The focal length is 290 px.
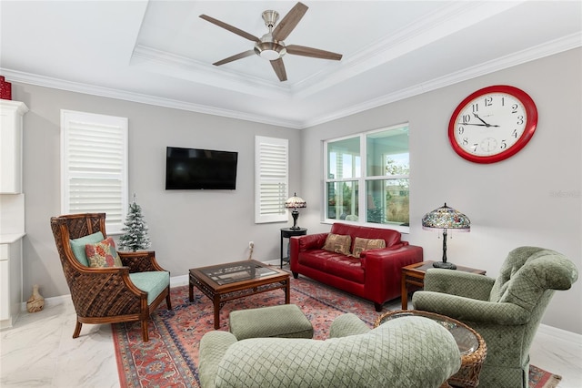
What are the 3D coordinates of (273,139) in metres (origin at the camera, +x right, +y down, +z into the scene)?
(-0.33, -1.01, 5.48)

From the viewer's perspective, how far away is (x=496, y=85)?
3.15 metres

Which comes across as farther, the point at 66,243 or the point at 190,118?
the point at 190,118

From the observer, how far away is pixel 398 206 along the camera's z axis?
4.27 m

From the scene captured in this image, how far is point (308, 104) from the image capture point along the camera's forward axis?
4.58 meters

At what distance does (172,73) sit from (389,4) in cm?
247

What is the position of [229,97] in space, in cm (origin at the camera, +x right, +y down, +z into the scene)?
(-88, -139, 420)

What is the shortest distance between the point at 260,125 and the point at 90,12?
318 cm

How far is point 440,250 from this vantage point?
12.1ft

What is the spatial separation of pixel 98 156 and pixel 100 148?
0.37 feet

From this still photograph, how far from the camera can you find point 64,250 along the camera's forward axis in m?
2.67

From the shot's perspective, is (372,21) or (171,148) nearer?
(372,21)

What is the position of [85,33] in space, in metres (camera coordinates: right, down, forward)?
(-1.84, -1.43, 2.62)

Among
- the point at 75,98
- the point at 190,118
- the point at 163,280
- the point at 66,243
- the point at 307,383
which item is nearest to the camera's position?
the point at 307,383

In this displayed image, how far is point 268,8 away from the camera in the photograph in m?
2.59

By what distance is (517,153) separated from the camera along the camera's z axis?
3.01 metres

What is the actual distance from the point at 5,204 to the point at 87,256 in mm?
1455

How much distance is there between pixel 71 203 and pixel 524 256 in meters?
4.74

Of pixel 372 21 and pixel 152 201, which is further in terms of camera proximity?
pixel 152 201

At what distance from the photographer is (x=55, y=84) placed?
3621 millimetres

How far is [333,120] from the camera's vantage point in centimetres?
518

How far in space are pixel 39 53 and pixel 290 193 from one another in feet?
13.1

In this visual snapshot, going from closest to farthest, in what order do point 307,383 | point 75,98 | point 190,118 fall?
1. point 307,383
2. point 75,98
3. point 190,118
